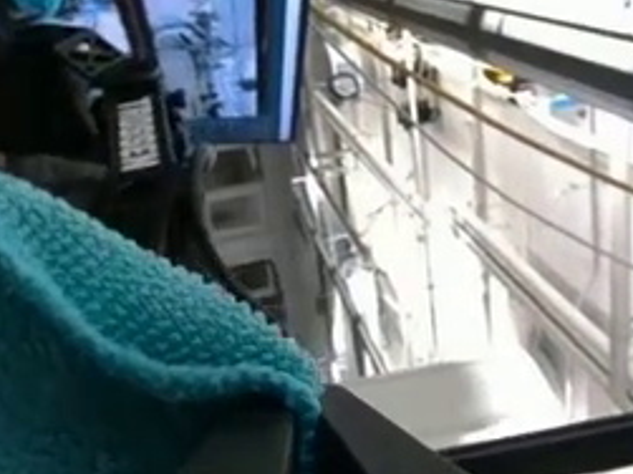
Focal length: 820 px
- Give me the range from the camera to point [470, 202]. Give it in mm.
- About 4919 millimeters.
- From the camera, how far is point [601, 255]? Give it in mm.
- About 3867 millimeters.
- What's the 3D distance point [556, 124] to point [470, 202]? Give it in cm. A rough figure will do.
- About 100 centimeters.
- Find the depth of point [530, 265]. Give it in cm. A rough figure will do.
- About 450 centimeters.
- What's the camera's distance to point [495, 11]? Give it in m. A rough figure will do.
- About 3.02 meters.
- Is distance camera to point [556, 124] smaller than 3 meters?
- No.
